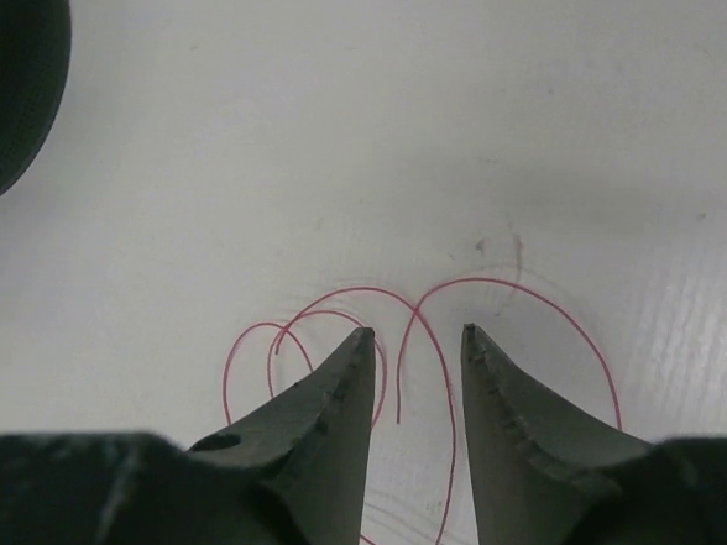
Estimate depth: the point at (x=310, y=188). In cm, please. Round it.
I'd estimate 26 cm.
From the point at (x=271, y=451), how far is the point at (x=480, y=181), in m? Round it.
About 0.18 m apart.
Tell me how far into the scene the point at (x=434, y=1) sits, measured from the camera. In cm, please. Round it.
Maybe 23 cm.
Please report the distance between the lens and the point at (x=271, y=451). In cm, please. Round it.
About 7 cm.
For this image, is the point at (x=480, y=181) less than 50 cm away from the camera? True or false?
true
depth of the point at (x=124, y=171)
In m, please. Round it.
0.30 m, roughly.
